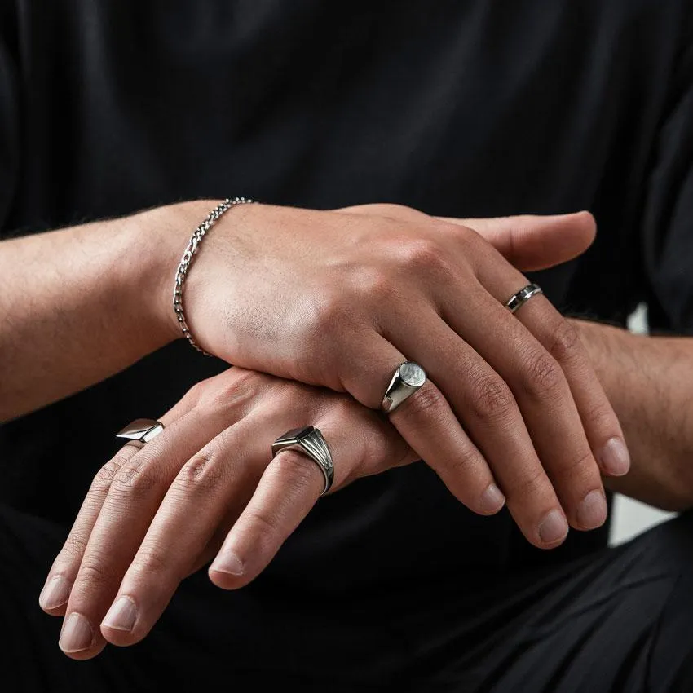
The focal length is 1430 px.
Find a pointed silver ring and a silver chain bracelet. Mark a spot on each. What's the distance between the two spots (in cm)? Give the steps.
Pointed silver ring: at (140, 431), depth: about 53.8 cm
Silver chain bracelet: at (188, 261), depth: about 56.3 cm
Offset in the image plane: about 6.7 cm
Depth offset = 56.3 - 53.8 = 2.5 cm
Distance = sqrt(offset in the image plane^2 + depth offset^2) = sqrt(6.7^2 + 2.5^2) = 7.2 cm
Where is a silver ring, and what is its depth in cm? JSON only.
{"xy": [309, 448], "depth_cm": 50.2}
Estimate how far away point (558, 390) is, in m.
0.54
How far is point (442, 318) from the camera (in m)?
0.54
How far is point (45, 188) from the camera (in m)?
0.73
